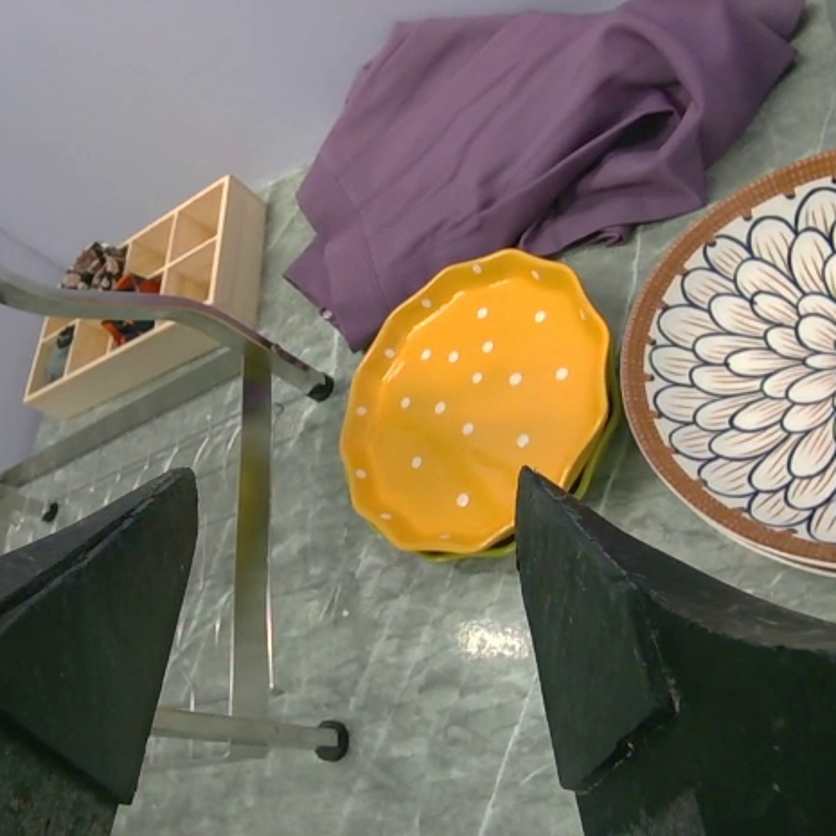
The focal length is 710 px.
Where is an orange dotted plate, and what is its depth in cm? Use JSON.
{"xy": [480, 378], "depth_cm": 44.5}
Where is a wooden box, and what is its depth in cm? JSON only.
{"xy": [202, 250], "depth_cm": 68.1}
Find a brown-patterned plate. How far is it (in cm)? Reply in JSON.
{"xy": [781, 349], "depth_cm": 34.9}
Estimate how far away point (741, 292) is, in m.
0.37
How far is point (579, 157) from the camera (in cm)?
43.9
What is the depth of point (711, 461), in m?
0.34
